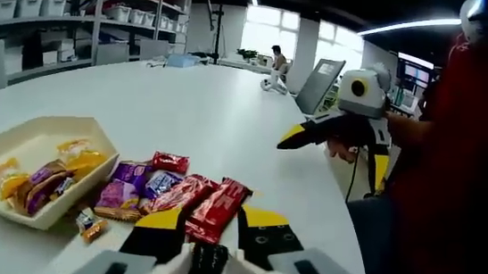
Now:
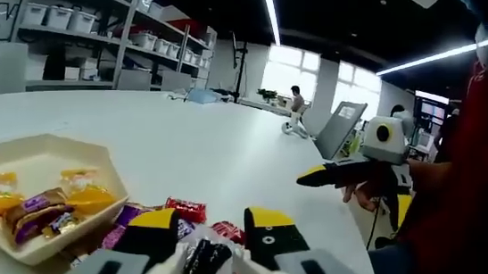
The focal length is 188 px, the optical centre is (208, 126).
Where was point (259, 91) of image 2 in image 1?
[238, 51]
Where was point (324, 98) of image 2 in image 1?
[305, 56]
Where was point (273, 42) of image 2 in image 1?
[250, 3]
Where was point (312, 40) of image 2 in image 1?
[291, 0]
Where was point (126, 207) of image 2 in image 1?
[120, 164]
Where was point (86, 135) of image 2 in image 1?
[73, 111]
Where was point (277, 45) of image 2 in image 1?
[255, 6]
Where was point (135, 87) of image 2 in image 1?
[113, 61]
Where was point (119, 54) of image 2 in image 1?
[95, 31]
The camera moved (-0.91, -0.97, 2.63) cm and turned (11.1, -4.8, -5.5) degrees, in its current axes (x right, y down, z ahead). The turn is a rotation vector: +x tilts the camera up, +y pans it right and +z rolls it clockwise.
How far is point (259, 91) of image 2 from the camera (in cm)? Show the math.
Same point in image 1: (238, 51)
Lens distortion: small
With the camera's turn undone = (238, 51) rotated by (-11.1, 4.8, 5.5) degrees = (257, 93)
Disparity in x = 257 − 259 = -2 px, too small to triangulate
Depth by eye ≈ 380.0 cm
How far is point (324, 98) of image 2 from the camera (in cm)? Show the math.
Same point in image 1: (305, 56)
Lens distortion: too large to triangulate
Depth by eye ≈ 477.0 cm
